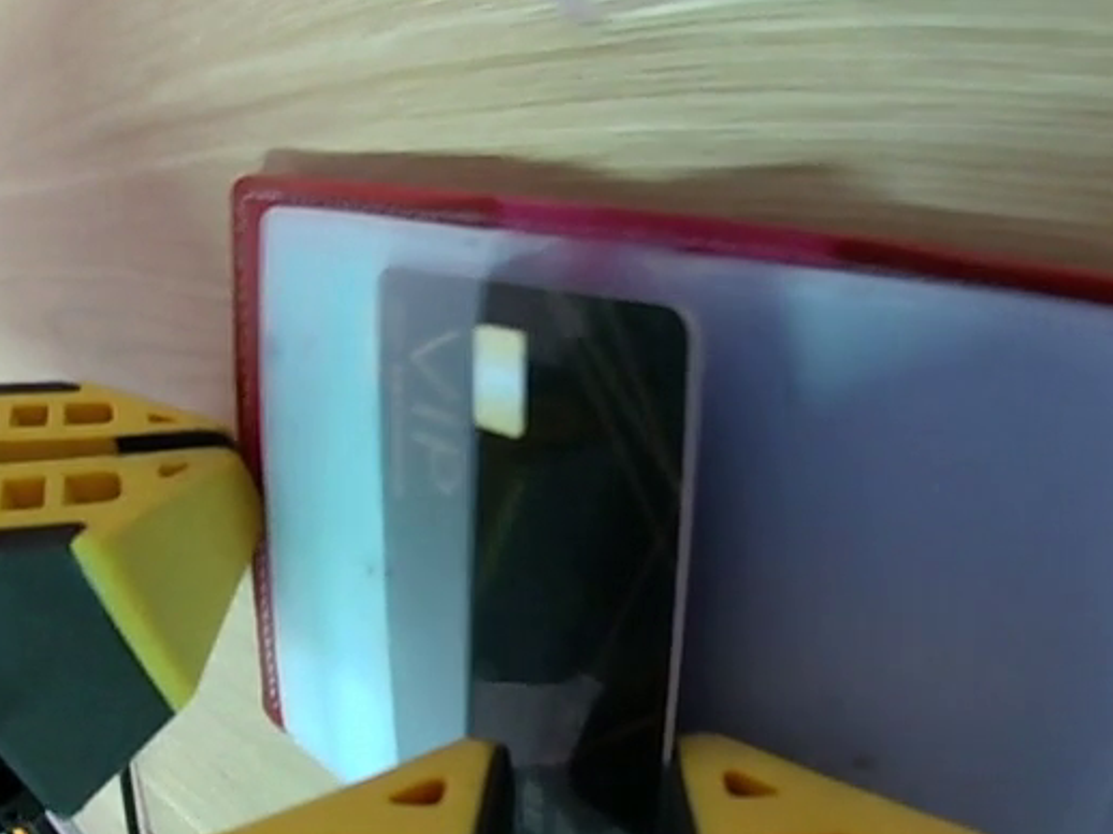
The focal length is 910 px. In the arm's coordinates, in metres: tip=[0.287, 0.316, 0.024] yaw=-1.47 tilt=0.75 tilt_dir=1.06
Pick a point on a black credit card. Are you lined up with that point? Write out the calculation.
Black credit card: pixel (576, 512)
Spot straight below the gripper: (616, 758)
Gap right in the picture ≈ -0.006 m
Gap up in the picture ≈ 0.029 m
Picture right, in the arm's axes = (cos(yaw), sin(yaw)) = (cos(-1.47), sin(-1.47)) = (0.101, -0.995)
Picture up, in the arm's axes = (-sin(yaw), cos(yaw)) = (0.995, 0.101)
Move = gap right × picture right + gap up × picture up = -0.006 × (0.101, -0.995) + 0.029 × (0.995, 0.101) = (0.028, 0.009) m
Goal = tip + move = (0.287, 0.316) + (0.028, 0.009) = (0.315, 0.325) m
Distance to move = √(0.028² + 0.009²) = 0.029 m
Lined up (within 0.02 m)? 0.029 ≥ 0.02, so no
